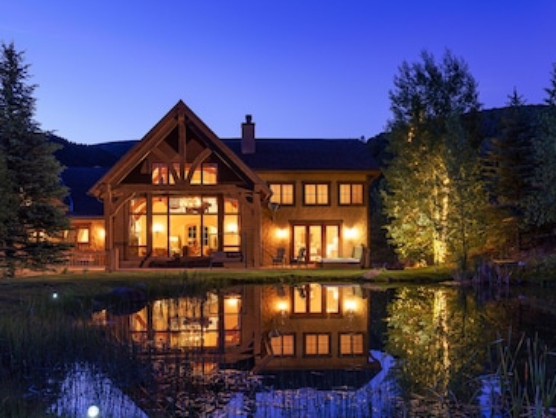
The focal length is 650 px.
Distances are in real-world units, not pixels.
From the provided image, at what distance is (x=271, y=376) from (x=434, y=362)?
8.85ft

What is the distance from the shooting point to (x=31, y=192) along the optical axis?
22970mm

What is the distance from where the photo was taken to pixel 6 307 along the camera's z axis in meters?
14.1

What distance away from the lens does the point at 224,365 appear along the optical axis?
1002 centimetres

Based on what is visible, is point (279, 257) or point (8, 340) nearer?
point (8, 340)

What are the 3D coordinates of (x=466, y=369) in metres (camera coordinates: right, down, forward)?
(2.79, 2.38, 9.54)

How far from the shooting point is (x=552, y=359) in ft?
34.7

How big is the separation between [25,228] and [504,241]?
76.8 ft

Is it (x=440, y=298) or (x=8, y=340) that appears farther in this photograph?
(x=440, y=298)

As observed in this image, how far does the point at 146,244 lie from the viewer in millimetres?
27329

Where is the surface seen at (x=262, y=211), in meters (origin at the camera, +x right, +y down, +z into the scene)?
(-0.71, 0.12, 30.08)

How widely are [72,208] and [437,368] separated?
2877 centimetres

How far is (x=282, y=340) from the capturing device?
1235cm

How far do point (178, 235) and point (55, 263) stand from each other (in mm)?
9420

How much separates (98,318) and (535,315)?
1053 cm

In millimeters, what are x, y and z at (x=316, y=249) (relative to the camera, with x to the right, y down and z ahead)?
(1883, 2018, 32220)

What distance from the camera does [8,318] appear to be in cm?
1198

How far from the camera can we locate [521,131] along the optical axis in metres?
34.6

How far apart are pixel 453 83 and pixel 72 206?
826 inches

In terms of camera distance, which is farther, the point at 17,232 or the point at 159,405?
the point at 17,232

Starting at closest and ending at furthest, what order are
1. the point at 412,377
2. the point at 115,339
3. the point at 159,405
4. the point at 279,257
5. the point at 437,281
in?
the point at 159,405
the point at 412,377
the point at 115,339
the point at 437,281
the point at 279,257

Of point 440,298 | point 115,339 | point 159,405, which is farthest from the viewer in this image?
point 440,298

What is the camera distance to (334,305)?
17.6m
